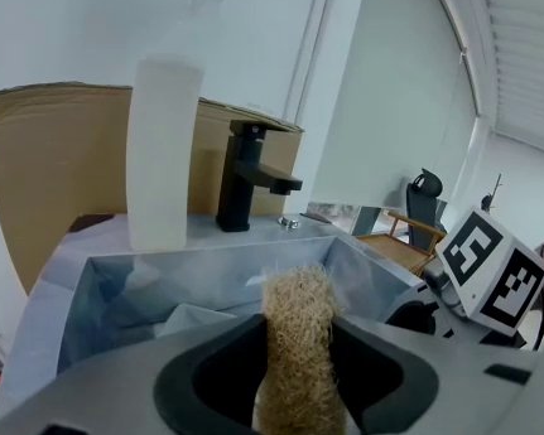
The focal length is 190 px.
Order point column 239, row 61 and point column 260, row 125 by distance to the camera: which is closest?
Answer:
point column 260, row 125
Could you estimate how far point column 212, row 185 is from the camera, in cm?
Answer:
roughly 36.3 centimetres
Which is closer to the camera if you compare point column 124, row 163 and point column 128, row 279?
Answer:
point column 128, row 279
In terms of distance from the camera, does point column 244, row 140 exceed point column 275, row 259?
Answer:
no
